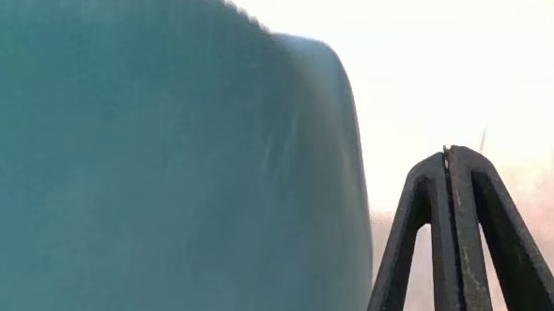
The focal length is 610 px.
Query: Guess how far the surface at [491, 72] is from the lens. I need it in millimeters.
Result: approx. 1547 mm
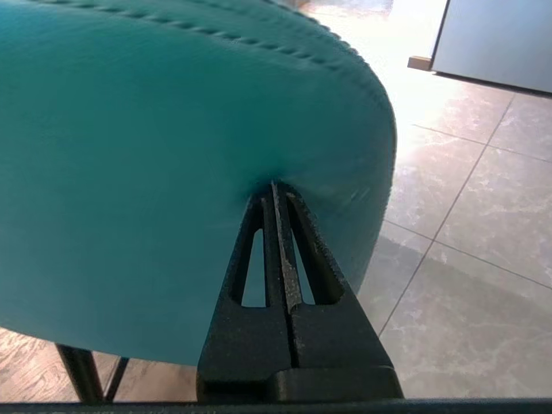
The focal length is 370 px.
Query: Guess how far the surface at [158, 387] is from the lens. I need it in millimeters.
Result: approx. 805 mm
